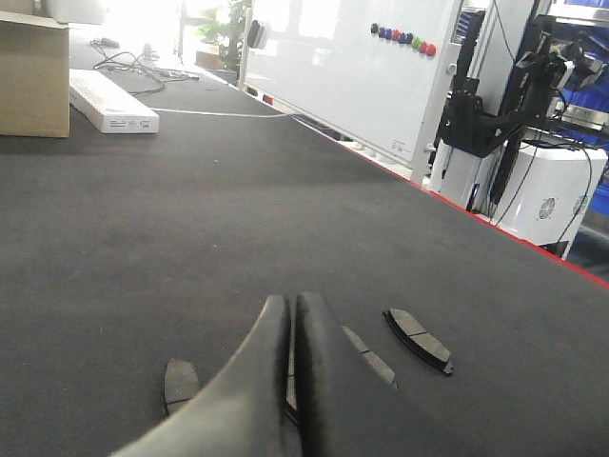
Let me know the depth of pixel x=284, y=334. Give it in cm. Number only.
10.4
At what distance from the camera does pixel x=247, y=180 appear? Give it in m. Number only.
1.016
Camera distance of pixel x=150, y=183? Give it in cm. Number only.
90.6
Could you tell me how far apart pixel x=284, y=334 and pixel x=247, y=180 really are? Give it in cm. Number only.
92.0
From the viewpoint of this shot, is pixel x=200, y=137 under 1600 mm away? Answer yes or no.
yes
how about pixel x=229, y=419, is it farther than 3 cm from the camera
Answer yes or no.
yes
